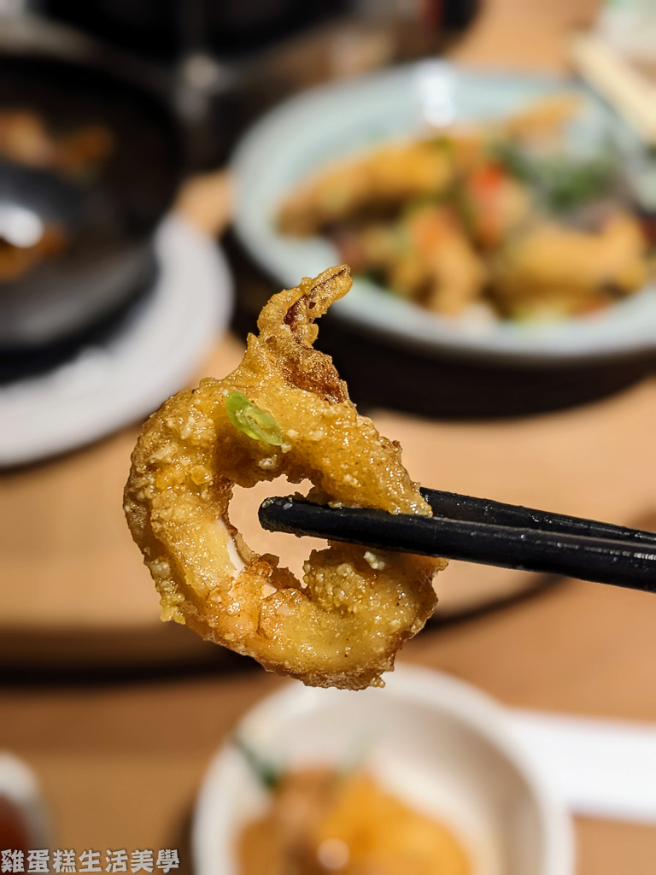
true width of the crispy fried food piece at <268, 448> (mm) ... 39
